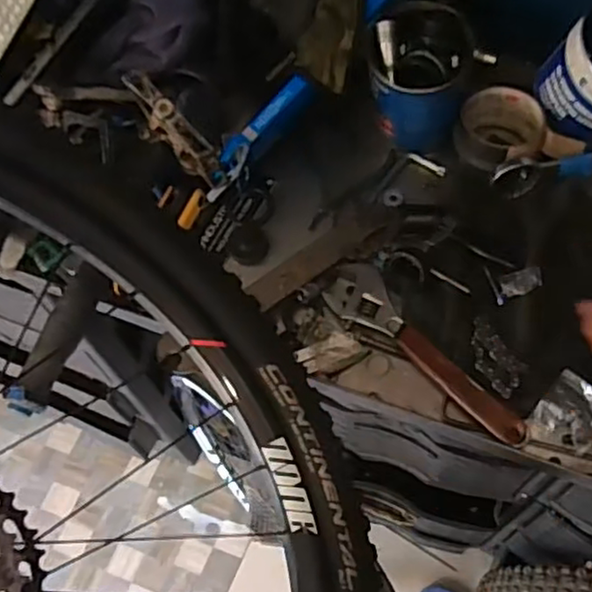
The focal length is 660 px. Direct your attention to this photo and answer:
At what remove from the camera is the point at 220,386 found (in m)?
0.545

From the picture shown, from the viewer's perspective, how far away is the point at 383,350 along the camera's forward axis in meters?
0.616

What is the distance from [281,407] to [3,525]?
233 mm

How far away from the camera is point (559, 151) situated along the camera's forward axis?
0.654m

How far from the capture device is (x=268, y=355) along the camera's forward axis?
0.567 m

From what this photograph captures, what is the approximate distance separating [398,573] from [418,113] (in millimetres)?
959

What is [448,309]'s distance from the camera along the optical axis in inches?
24.29

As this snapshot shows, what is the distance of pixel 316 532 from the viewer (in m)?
0.508

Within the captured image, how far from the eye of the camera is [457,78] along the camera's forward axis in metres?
0.656

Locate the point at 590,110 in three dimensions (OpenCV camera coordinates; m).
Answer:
(0.277, -0.171, 0.625)

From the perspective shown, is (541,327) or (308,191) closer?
(541,327)

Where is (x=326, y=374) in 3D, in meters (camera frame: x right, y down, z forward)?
(0.029, 0.074, 0.606)

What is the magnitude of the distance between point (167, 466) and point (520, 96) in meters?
1.093

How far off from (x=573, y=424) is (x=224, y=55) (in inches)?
20.00

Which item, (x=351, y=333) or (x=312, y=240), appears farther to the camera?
(x=312, y=240)

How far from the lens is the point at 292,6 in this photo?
715 mm

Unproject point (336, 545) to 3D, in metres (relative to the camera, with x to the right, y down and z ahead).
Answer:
(0.032, 0.200, 0.503)

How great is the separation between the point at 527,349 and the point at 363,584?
0.261 m

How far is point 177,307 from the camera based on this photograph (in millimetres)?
558

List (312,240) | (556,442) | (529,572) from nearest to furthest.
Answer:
(556,442) → (312,240) → (529,572)

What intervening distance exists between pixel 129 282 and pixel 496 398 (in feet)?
1.064

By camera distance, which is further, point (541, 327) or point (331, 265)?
point (331, 265)

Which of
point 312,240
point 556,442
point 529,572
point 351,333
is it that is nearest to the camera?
point 556,442
